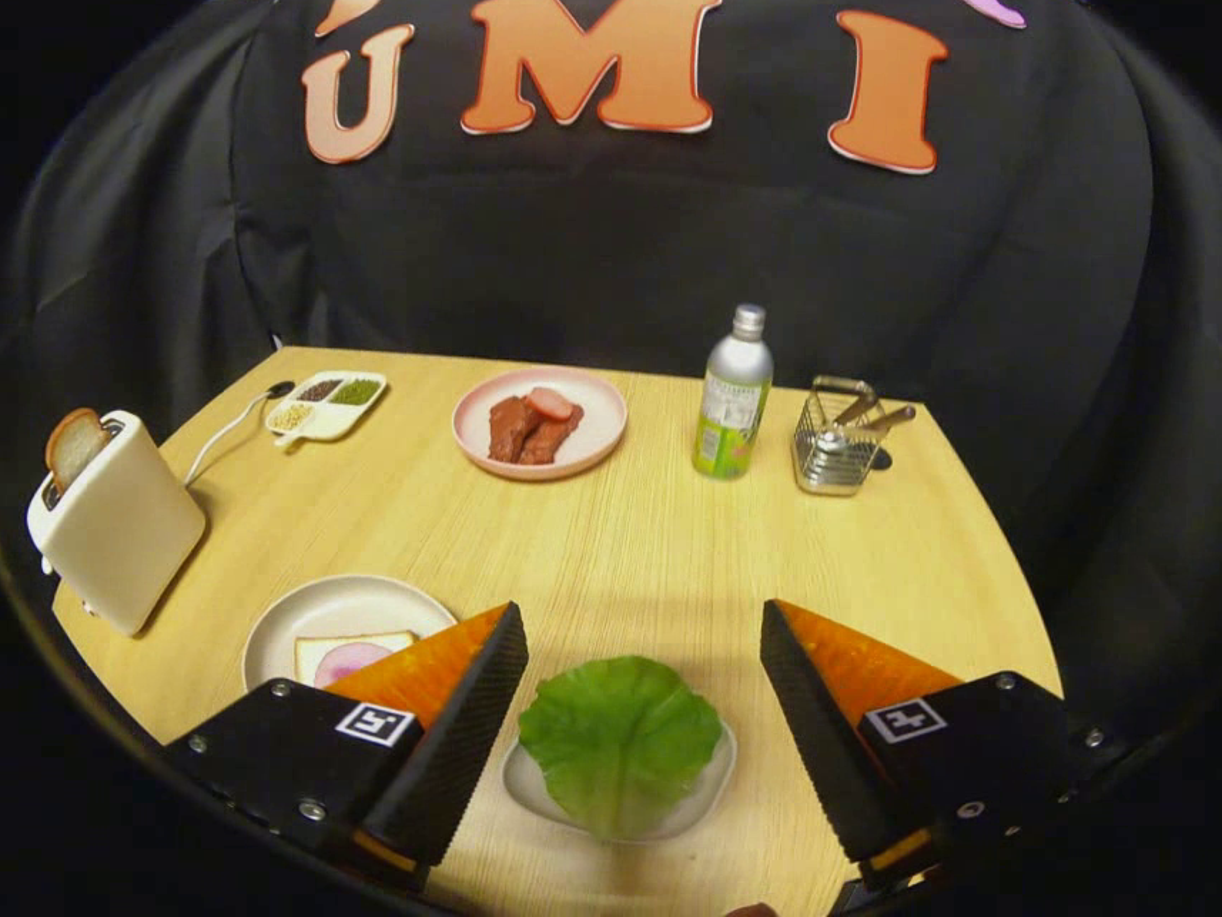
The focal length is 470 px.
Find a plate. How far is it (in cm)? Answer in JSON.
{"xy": [586, 391], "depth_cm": 57.6}
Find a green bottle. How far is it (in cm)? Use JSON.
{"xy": [739, 370], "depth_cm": 39.0}
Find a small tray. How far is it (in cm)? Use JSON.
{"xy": [327, 422], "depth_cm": 47.9}
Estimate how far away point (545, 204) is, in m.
0.580
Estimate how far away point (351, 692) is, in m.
0.075
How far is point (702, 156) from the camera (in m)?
0.498
